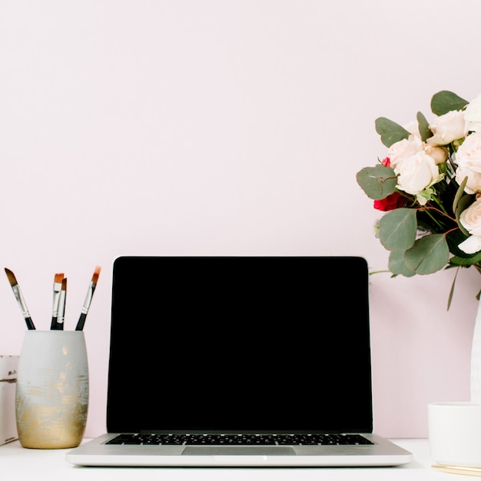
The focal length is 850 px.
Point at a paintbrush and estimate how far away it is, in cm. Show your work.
Location: (20, 299)
Opposite edges: (5, 267), (32, 329)
Span in the image = sqrt((32 - 5)^2 + (329 - 267)^2) = 68 px
Physical span ≈ 7.5 cm
Depth = focal length * physical span / span in the image = 850 * 7.5 / 68 = 93.8 cm
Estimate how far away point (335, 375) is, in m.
0.975
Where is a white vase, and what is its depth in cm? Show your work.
Location: (52, 389)
Opposite edges: (48, 448), (55, 331)
Span in the image = sqrt((55 - 48)^2 + (448 - 331)^2) = 117 px
Physical span ≈ 12.6 cm
Depth = focal length * physical span / span in the image = 850 * 12.6 / 117 = 91.5 cm
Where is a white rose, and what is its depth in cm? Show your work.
Location: (416, 173)
Opposite edges: (397, 185), (434, 161)
Span in the image = sqrt((434 - 397)^2 + (185 - 161)^2) = 44 px
Physical span ≈ 4.7 cm
Depth = focal length * physical span / span in the image = 850 * 4.7 / 44 = 90.8 cm
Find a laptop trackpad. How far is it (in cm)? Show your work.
Location: (239, 450)
Opposite edges: (182, 451), (295, 450)
Span in the image = sqrt((295 - 182)^2 + (451 - 450)^2) = 113 px
Physical span ≈ 11.1 cm
Depth = focal length * physical span / span in the image = 850 * 11.1 / 113 = 83.5 cm
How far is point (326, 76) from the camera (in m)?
1.110
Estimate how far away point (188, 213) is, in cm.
107.7
